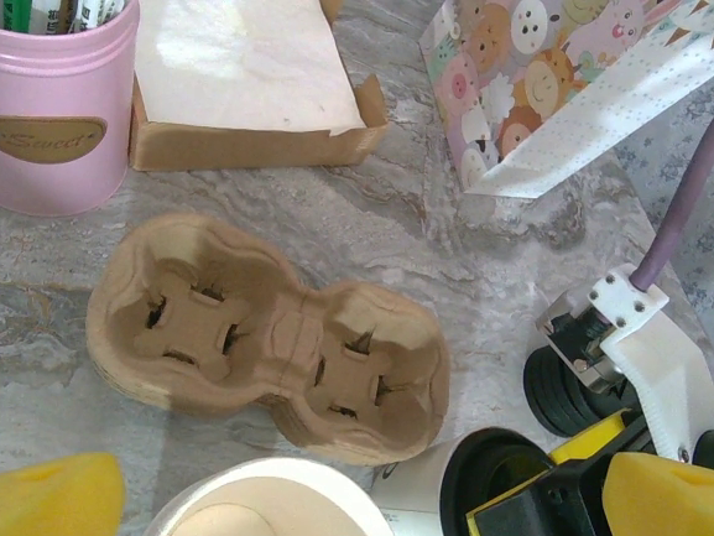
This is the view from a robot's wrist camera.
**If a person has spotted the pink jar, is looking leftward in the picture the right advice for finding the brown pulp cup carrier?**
no

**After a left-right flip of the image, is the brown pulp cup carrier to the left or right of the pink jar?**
left

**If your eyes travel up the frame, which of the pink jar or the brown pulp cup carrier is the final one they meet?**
the pink jar

